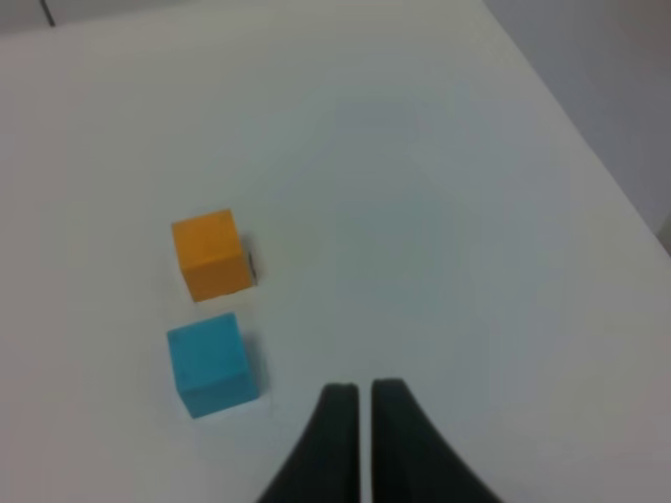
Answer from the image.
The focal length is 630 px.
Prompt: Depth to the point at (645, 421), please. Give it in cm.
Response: Around 36.2 centimetres.

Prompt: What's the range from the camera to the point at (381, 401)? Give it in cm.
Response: Around 10.5 centimetres.

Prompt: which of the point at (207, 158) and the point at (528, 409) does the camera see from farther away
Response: The point at (207, 158).

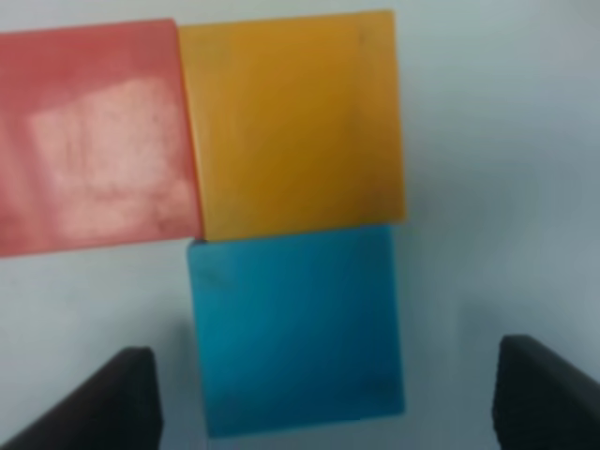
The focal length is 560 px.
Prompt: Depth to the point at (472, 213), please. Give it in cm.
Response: Around 15.2 centimetres.

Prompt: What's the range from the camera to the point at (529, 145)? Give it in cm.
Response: Around 15.2 centimetres.

